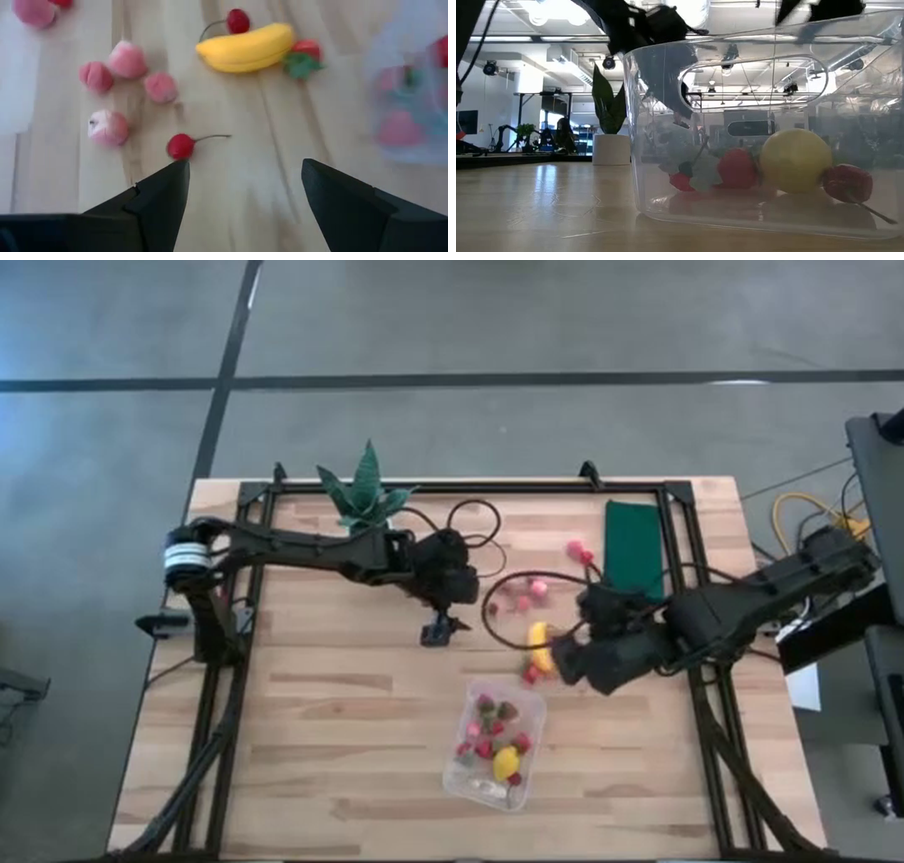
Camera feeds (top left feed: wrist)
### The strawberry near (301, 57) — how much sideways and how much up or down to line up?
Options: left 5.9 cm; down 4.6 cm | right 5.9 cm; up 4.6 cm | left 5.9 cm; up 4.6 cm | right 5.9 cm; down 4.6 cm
right 5.9 cm; up 4.6 cm

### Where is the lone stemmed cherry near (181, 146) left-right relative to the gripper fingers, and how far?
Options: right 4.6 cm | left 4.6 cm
left 4.6 cm

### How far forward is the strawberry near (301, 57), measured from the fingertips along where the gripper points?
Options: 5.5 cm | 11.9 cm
11.9 cm

